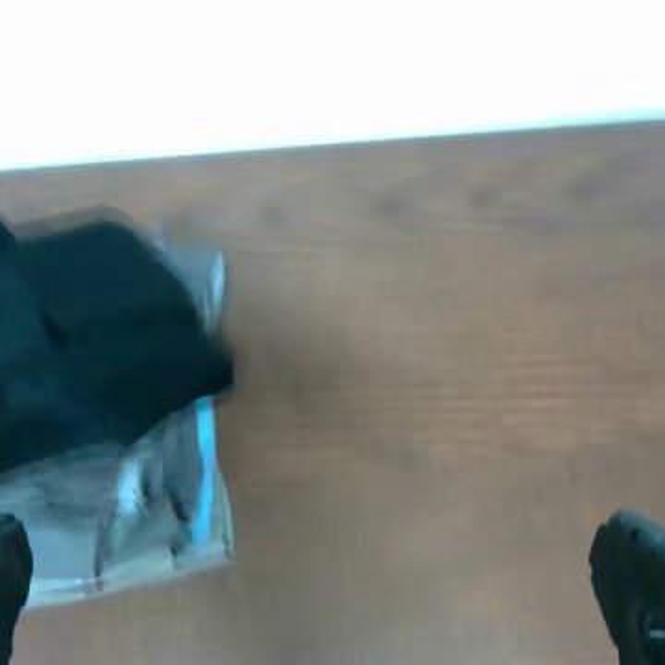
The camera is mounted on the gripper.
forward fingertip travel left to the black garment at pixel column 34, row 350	0.208 metres
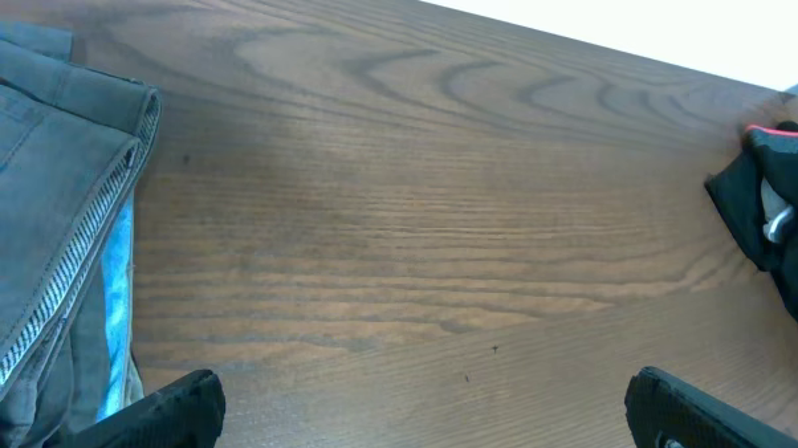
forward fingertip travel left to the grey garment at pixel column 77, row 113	0.166 metres
